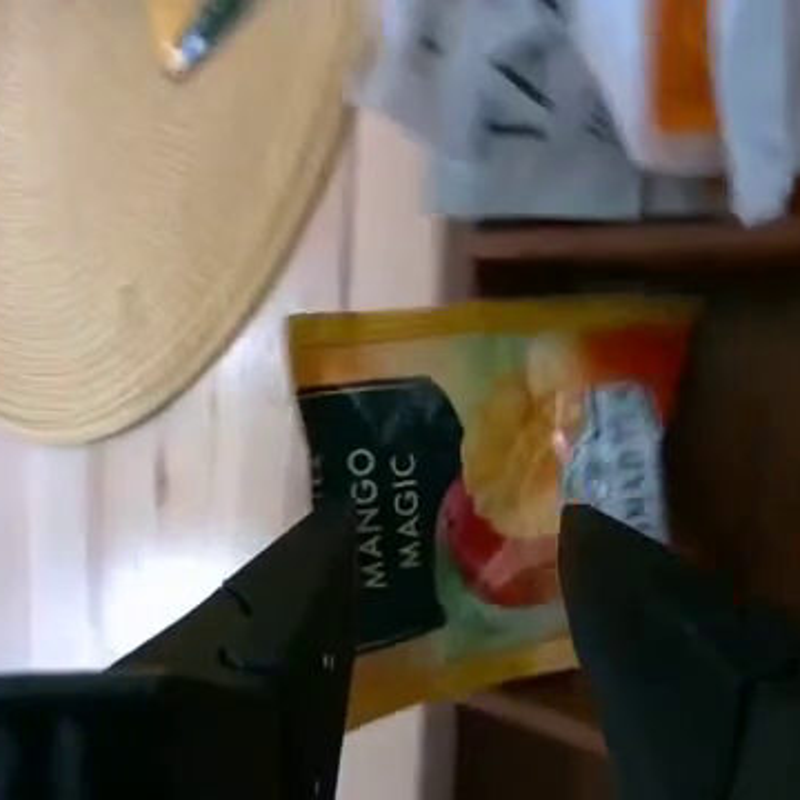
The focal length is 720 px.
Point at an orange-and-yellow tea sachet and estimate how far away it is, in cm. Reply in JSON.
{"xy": [487, 407], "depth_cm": 11.6}
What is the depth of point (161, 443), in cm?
25.5
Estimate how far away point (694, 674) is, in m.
0.07
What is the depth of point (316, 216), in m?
0.21
